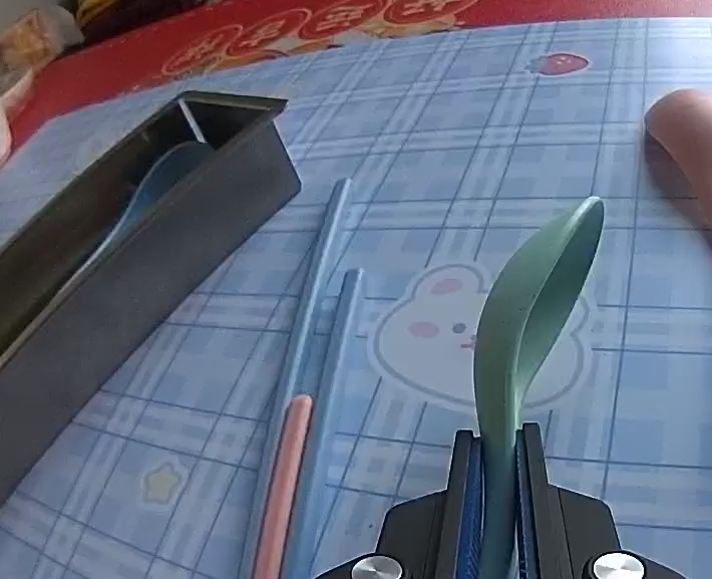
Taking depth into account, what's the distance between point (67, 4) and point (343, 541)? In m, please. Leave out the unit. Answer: 1.149
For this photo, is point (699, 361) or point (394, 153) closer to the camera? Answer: point (699, 361)
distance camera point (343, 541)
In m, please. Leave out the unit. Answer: 0.147
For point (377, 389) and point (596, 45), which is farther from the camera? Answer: point (596, 45)
